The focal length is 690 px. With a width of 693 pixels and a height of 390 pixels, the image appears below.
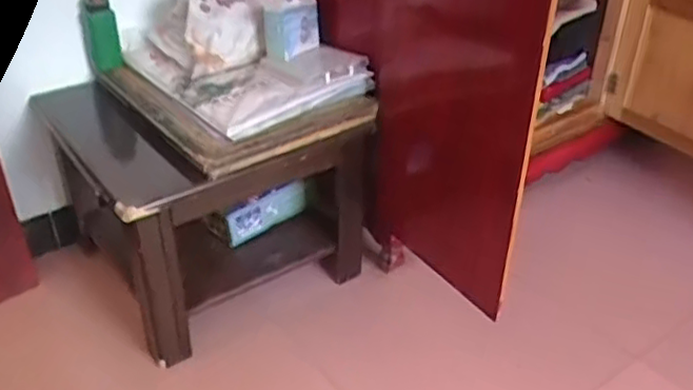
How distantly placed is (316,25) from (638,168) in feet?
3.10

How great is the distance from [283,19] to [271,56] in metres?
0.08

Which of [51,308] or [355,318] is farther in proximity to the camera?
[355,318]

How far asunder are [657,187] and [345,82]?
906 mm

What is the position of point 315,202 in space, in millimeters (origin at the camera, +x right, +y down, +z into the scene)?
(-80, 20, 1797)

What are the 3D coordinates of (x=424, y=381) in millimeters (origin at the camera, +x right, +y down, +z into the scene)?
(228, 541, 2020)

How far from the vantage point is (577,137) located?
201.0 centimetres

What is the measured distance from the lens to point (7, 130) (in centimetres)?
165.5

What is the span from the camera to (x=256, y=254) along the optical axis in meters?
1.71

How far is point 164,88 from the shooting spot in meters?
1.54

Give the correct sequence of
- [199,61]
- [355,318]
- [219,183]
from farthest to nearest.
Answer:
[355,318] → [199,61] → [219,183]

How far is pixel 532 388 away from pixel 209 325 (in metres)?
1.00

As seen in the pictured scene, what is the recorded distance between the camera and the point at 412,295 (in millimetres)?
1876

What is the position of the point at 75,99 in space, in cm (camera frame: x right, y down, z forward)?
(-63.2, -22.2, 161.8)

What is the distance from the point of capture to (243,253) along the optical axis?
1698mm

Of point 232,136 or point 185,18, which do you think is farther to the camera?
point 185,18

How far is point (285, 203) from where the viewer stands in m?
1.74

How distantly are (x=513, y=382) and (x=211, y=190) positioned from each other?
1.15 meters

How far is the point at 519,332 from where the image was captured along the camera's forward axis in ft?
6.56

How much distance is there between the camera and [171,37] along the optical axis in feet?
5.26

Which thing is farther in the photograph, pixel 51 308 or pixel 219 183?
pixel 51 308

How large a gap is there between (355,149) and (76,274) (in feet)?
2.45

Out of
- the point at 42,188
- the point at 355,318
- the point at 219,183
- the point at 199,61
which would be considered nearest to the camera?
the point at 219,183
